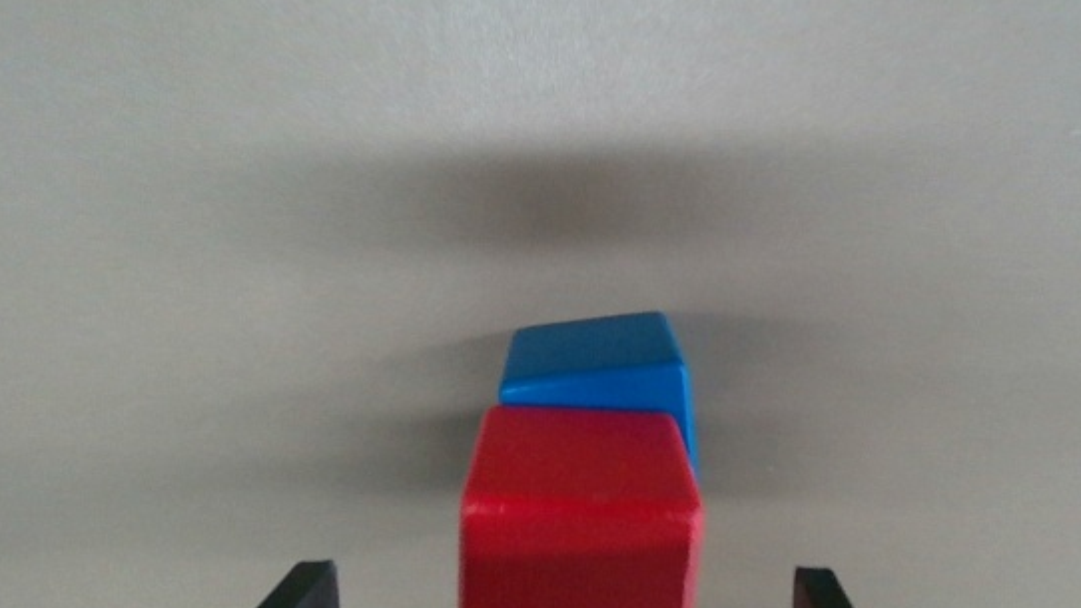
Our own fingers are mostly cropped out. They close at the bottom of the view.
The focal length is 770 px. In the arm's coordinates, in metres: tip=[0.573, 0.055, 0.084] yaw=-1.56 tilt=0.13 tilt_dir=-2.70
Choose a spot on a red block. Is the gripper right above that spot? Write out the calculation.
Red block: pixel (579, 553)
Where the gripper would land: (572, 583)
Offset right in the image ≈ 0.001 m
Offset up in the image ≈ 0.012 m
Image right, in the arm's axes = (cos(yaw), sin(yaw)) = (cos(-1.56), sin(-1.56)) = (0.011, -1.000)
Image up, in the arm's axes = (-sin(yaw), cos(yaw)) = (1.000, 0.011)
Move = offset right × image right + offset up × image up = 0.001 × (0.011, -1.000) + 0.012 × (1.000, 0.011) = (0.012, -0.001) m
New position = tip + move = (0.573, 0.055) + (0.012, -0.001) = (0.585, 0.054) m
Length of the move = √(0.012² + (-0.001)²) = 0.012 m
Lined up (within 0.02 m)? 0.012 < 0.02, so yes
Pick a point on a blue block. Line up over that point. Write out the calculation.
Blue block: pixel (603, 361)
Where the gripper would land: (572, 583)
Offset right in the image ≈ 0.009 m
Offset up in the image ≈ 0.032 m
Image right, in the arm's axes = (cos(yaw), sin(yaw)) = (cos(-1.56), sin(-1.56)) = (0.011, -1.000)
Image up, in the arm's axes = (-sin(yaw), cos(yaw)) = (1.000, 0.011)
Move = offset right × image right + offset up × image up = 0.009 × (0.011, -1.000) + 0.032 × (1.000, 0.011) = (0.032, -0.009) m
New position = tip + move = (0.573, 0.055) + (0.032, -0.009) = (0.605, 0.046) m
Length of the move = √(0.032² + (-0.009)²) = 0.033 m
Lined up before moving (within 0.02 m)? 0.033 ≥ 0.02, so no
